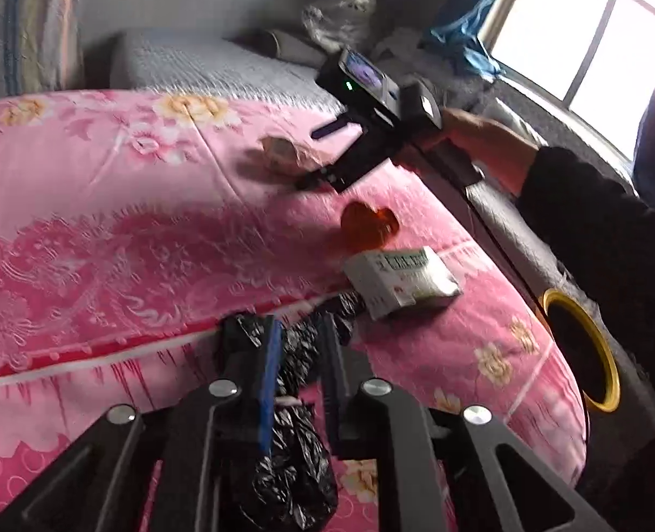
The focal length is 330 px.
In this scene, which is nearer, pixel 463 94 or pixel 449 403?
pixel 449 403

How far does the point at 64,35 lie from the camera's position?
657mm

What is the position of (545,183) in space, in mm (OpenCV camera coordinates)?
(234, -81, 289)

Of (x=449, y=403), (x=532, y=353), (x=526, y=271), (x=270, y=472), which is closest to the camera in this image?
(x=270, y=472)

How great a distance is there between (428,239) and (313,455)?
315 mm

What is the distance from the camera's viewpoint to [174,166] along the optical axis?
306mm

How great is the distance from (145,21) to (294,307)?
1.746 meters

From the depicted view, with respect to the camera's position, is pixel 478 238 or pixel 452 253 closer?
pixel 452 253

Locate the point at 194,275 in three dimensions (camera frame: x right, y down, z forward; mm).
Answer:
(-98, 8, 232)

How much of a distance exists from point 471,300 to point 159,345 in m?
0.308

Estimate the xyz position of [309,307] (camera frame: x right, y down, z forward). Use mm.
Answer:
(-14, 32, 257)

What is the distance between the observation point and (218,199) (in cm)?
30.0

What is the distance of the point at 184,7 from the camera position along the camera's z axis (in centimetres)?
118.6

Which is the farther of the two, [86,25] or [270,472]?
[86,25]

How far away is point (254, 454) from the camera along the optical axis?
0.069 metres

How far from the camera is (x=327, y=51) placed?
158.1 cm

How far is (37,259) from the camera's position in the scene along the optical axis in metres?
0.171

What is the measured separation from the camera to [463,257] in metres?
0.397

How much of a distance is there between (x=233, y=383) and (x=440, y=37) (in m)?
2.019

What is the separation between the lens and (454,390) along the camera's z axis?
0.817 feet

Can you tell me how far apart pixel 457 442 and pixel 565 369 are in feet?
1.258

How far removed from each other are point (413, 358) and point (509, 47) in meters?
2.376

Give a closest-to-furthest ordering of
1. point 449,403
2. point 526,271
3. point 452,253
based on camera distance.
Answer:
point 449,403, point 452,253, point 526,271
